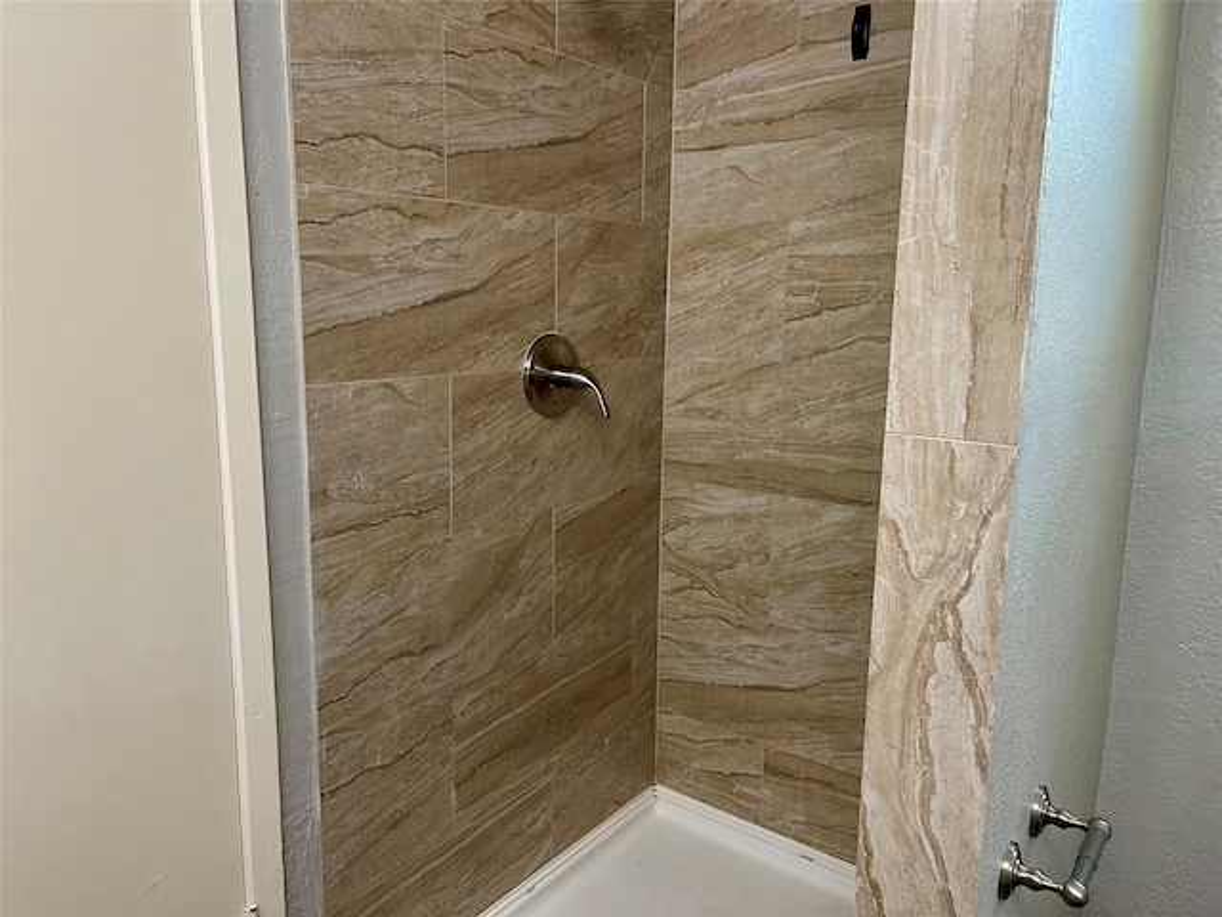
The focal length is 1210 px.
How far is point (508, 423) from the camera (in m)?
2.21
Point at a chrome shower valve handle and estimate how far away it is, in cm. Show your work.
Position in the image: (556, 377)
Edges: (527, 350), (610, 419)
Size in pixels = √((610 − 527)² + (419 − 350)²) = 108 px
Real size ≈ 20.1 cm
Distance from the camera = focal length × real size / size in pixels = 1210 × 20.1 / 108 = 225.2 cm
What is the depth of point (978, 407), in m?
1.29
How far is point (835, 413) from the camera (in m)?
2.40
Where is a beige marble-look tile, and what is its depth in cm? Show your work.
Position in the image: (419, 285)
Edges: (302, 285), (552, 285)
Size in pixels = 552 − 302 = 250 px
Real size ≈ 41.2 cm
Distance from the camera = focal length × real size / size in pixels = 1210 × 41.2 / 250 = 199.4 cm
